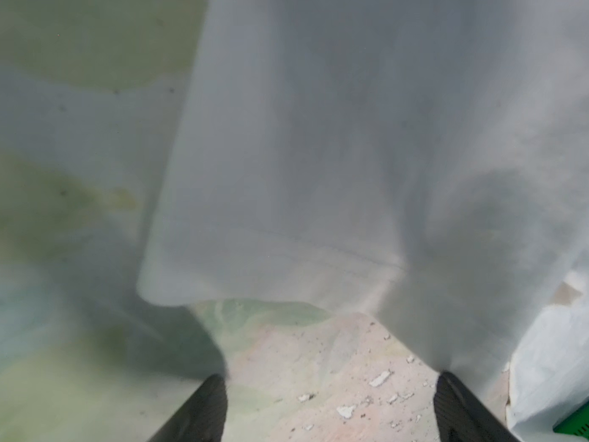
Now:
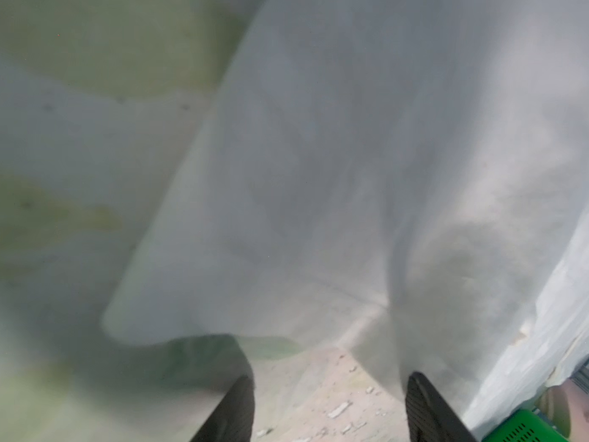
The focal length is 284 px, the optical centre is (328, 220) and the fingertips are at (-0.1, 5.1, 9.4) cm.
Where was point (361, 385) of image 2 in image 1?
[400, 354]
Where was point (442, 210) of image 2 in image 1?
[457, 161]
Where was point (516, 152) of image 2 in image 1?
[537, 84]
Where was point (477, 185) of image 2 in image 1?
[494, 129]
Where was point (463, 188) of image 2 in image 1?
[477, 135]
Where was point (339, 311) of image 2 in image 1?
[356, 274]
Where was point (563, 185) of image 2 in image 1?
out of view
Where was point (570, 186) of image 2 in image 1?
out of view
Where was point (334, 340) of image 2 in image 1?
[356, 305]
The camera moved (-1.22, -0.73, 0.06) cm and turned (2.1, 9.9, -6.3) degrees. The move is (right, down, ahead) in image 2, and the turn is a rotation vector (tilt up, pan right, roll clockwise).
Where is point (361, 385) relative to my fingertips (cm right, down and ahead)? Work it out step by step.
Match in image 1: (400, 354)
Lens distortion: small
Without the rotation = (400, 354) rotated by (-2.1, -9.9, 6.3) degrees = (335, 368)
Parallax in x = 335 − 361 = -26 px
Pixels from centre = 335 − 328 = 7 px
Depth = (focal length × move right − pixels from centre × move ahead) / parallax = (284 × (-1.22) − 7 × 0.06) / (-26) = (-346.48 − 0.42) / (-26) = -346.9 / (-26) = 13.3 cm
Right of the camera ≈ 1.6 cm
Down from the camera ≈ 7.2 cm
From the fingertips = (right, down, depth) − fingertips = (1.6, 7.2, 13.3) − (-0.1, 5.1, 9.4) = (1.7, 2.1, 3.9) cm
Would the fingertips close on that exact spot? no
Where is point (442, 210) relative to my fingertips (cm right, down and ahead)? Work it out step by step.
Match in image 1: (457, 161)
Lens distortion: small
Without the rotation = (457, 161) rotated by (-2.1, -9.9, 6.3) degrees = (406, 186)
Parallax in x = 406 − 442 = -36 px
Pixels from centre = 406 − 328 = 78 px
Depth = (focal length × move right − pixels from centre × move ahead) / parallax = (284 × (-1.22) − 78 × 0.06) / (-36) = (-346.48 − 4.68) / (-36) = -351.16 / (-36) = 9.8 cm
Right of the camera = (x − centre x) × depth / focal length = (442 − 328) × 9.8 / 284 = 3.9 cm
Down from the camera = (y − centre y) × depth / focal length = (210 − 220) × 9.8 / 284 = -0.3 cm
From the fingertips = (right, down, depth) − fingertips = (3.9, -0.3, 9.8) − (-0.1, 5.1, 9.4) = (4.0, -5.4, 0.4) cm
Would the fingertips close on that exact spot? no
